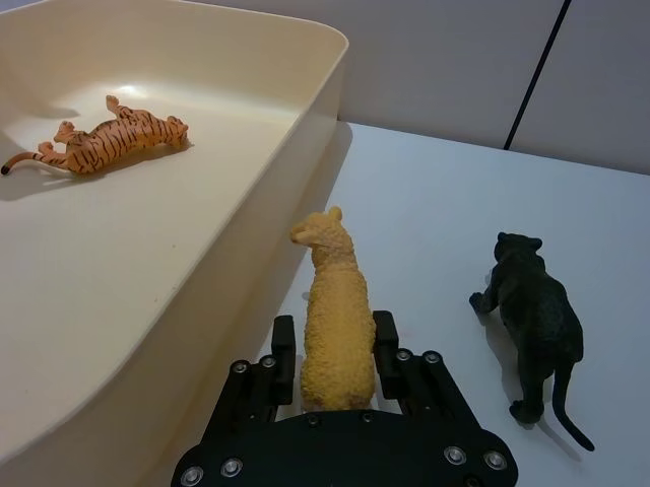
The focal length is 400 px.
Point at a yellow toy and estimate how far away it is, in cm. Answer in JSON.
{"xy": [334, 284], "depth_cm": 16.9}
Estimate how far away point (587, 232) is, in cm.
28.9
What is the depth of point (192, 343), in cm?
15.1
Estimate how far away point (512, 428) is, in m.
0.182
